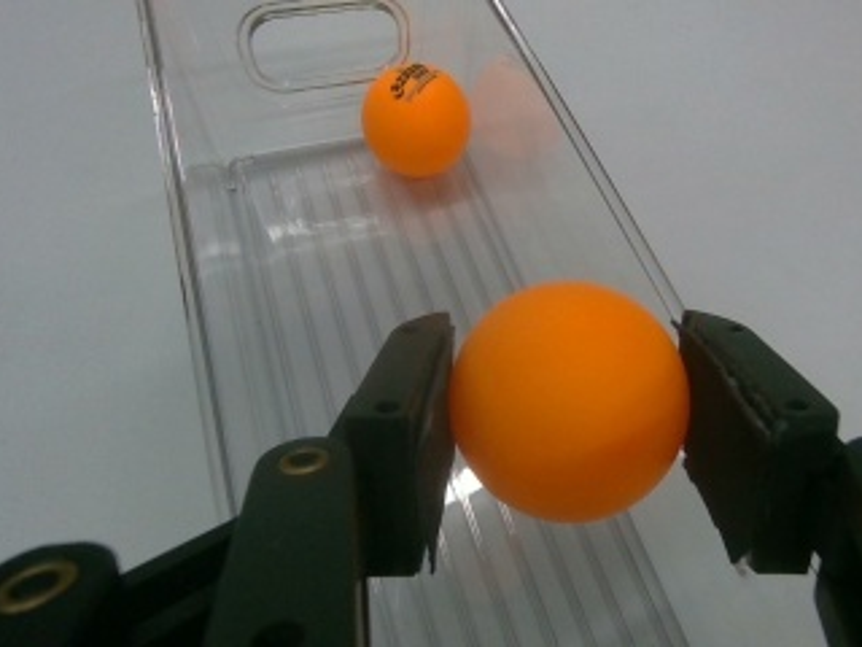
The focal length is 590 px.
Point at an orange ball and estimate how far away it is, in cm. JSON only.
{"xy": [416, 109], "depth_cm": 19.9}
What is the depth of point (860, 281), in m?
0.239
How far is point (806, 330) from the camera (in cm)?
22.3
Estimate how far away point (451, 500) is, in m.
0.176
